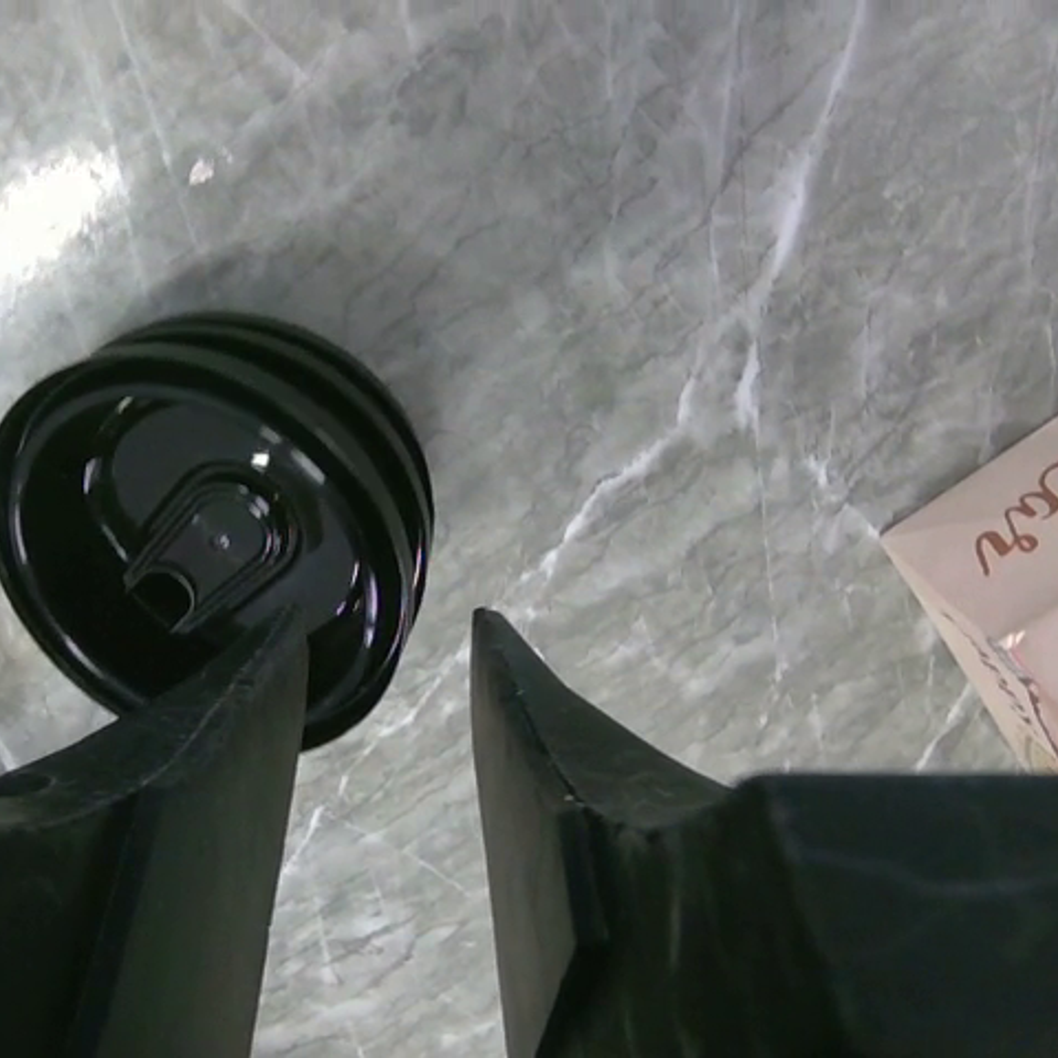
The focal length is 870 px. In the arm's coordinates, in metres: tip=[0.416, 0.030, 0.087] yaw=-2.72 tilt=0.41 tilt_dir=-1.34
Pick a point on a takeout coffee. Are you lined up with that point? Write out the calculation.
Takeout coffee: at (206, 527)
Spot straight below the gripper: (381, 581)
Offset right in the image ≈ -0.036 m
Offset up in the image ≈ 0.001 m
Image right, in the arm's axes = (cos(yaw), sin(yaw)) = (cos(-2.72), sin(-2.72)) = (-0.912, -0.409)
Image up, in the arm's axes = (-sin(yaw), cos(yaw)) = (0.409, -0.912)
Move = offset right × image right + offset up × image up = -0.036 × (-0.912, -0.409) + 0.001 × (0.409, -0.912) = (0.033, 0.014) m
Goal = tip + move = (0.416, 0.030) + (0.033, 0.014) = (0.449, 0.044) m
Length of the move = √(0.033² + 0.014²) = 0.036 m
Lined up (within 0.02 m)? 0.036 ≥ 0.02, so no
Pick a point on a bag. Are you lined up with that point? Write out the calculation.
Bag: at (1017, 598)
Spot straight below the gripper: (381, 581)
Offset right in the image ≈ 0.146 m
Offset up in the image ≈ -0.022 m
Image right, in the arm's axes = (cos(yaw), sin(yaw)) = (cos(-2.72), sin(-2.72)) = (-0.912, -0.409)
Image up, in the arm's axes = (-sin(yaw), cos(yaw)) = (0.409, -0.912)
Move = offset right × image right + offset up × image up = 0.146 × (-0.912, -0.409) + (-0.022) × (0.409, -0.912) = (-0.142, -0.040) m
Goal = tip + move = (0.416, 0.030) + (-0.142, -0.040) = (0.274, -0.010) m
Length of the move = √((-0.142)² + (-0.040)²) = 0.148 m
Lined up (within 0.02 m)? 0.148 ≥ 0.02, so no
